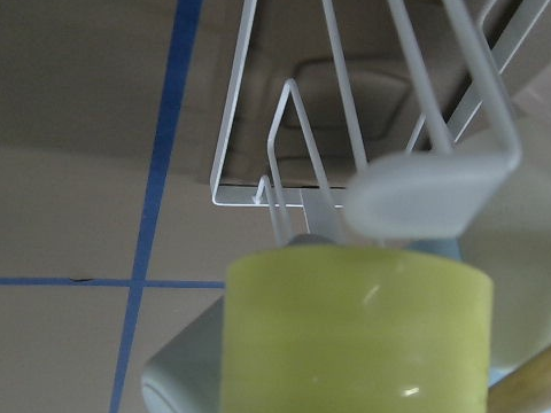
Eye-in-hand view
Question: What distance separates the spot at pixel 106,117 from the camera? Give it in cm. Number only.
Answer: 26.2

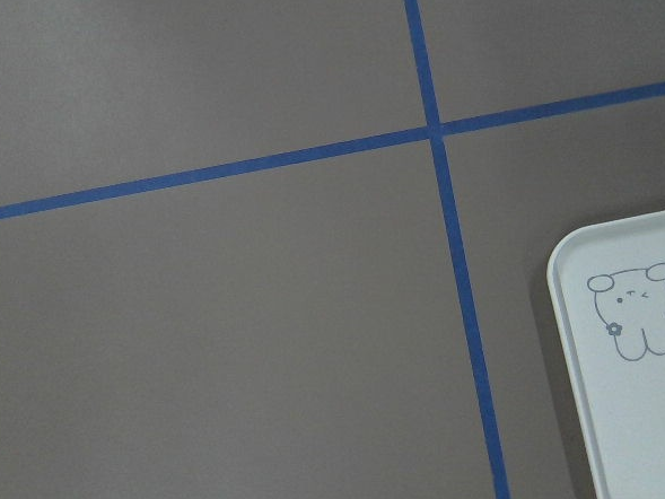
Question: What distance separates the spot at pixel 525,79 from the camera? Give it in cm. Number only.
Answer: 39.2

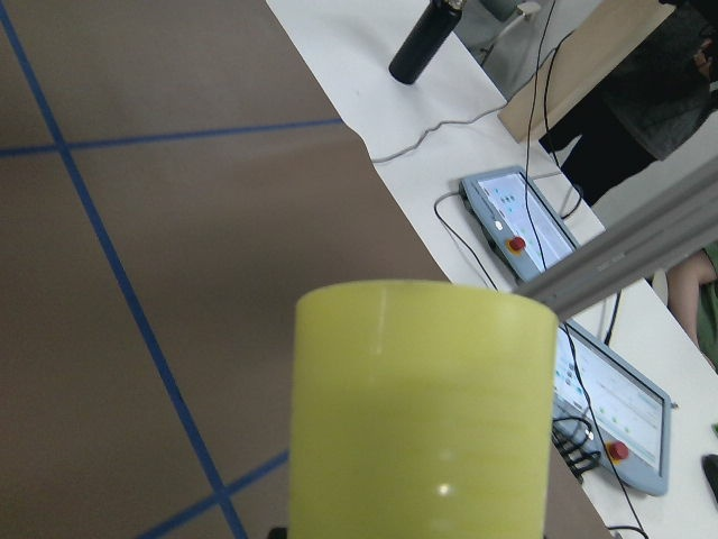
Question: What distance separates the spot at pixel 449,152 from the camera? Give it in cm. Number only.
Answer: 109.1

